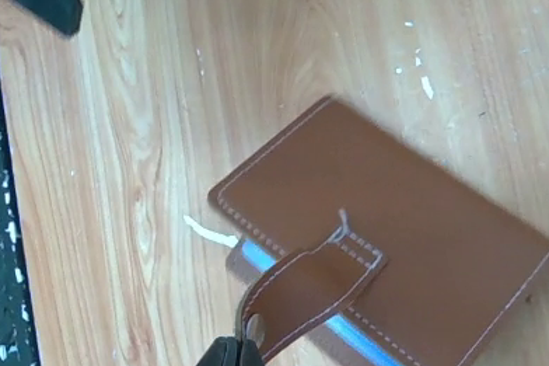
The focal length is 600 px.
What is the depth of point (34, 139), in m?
0.309
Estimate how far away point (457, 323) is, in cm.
18.8
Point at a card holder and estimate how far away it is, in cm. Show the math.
Location: (468, 257)
Opposite edges: (254, 154), (490, 339)
Span in pixels = sqrt((490 - 254)^2 + (339 - 154)^2) = 300 px
Physical span: about 10.2 cm
Distance = focal length * physical span / span in pixels = 600 * 10.2 / 300 = 20.4 cm
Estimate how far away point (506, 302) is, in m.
0.194
